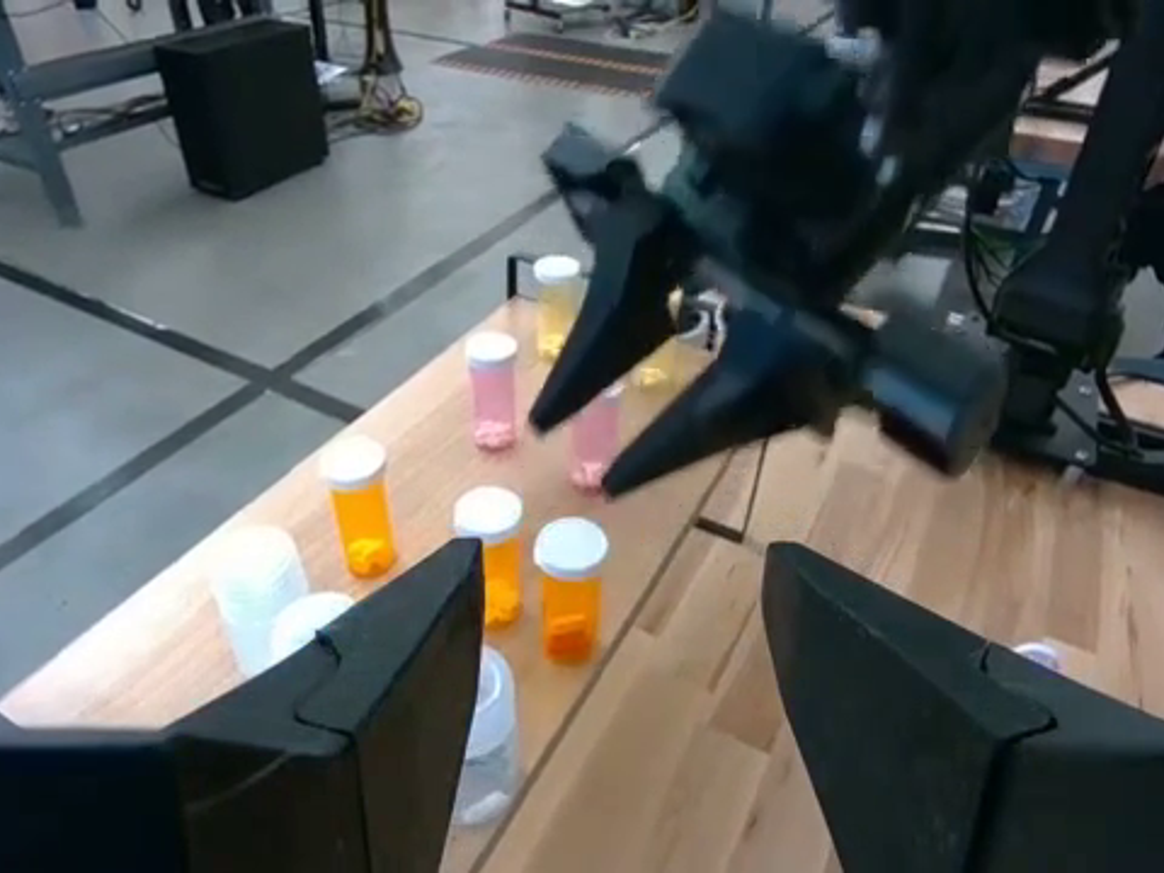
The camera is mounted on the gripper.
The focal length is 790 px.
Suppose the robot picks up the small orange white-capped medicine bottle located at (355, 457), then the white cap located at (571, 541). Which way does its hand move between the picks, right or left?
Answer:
right
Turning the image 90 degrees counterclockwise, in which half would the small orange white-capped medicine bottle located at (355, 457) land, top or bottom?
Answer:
bottom
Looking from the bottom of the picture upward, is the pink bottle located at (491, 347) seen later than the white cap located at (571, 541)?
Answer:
yes
